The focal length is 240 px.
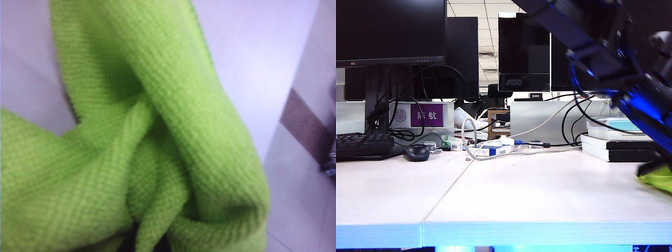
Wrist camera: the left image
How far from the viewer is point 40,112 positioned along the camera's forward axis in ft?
0.315

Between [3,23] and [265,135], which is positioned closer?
[3,23]

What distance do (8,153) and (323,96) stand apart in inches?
82.10

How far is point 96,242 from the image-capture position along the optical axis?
8.1 cm

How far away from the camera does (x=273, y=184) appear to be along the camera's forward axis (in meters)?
1.306

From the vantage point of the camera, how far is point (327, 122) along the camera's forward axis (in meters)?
1.743

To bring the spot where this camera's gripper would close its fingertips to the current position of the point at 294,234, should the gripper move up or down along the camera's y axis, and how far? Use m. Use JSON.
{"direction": "down", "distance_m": 0.558}

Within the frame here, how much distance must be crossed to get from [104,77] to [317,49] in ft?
7.250

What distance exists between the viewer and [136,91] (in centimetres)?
9.2

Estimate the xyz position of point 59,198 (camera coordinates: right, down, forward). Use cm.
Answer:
(-3.3, 2.1, 7.0)

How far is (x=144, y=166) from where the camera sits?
0.082 meters

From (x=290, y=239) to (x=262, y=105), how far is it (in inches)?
55.58

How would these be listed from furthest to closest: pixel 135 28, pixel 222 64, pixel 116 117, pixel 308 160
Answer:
pixel 308 160 > pixel 222 64 > pixel 116 117 > pixel 135 28

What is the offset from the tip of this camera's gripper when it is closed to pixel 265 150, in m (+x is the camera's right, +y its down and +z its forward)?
(0.074, -0.021, 0.071)

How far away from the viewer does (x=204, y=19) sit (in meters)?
0.157

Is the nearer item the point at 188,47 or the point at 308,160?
the point at 188,47

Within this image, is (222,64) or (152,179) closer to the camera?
(152,179)

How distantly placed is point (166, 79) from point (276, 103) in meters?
0.141

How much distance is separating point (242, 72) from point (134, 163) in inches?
4.62

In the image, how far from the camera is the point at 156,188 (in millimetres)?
80

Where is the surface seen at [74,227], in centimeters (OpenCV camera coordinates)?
(-2.8, 2.9, 6.9)

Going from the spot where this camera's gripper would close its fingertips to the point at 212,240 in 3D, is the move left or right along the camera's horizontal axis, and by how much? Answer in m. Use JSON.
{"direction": "right", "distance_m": 0.021}

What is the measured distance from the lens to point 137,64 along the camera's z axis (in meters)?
0.069

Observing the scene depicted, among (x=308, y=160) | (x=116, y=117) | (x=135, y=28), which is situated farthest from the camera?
(x=308, y=160)

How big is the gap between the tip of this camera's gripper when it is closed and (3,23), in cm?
9.9

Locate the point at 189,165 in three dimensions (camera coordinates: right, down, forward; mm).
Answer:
(5, 11, 71)
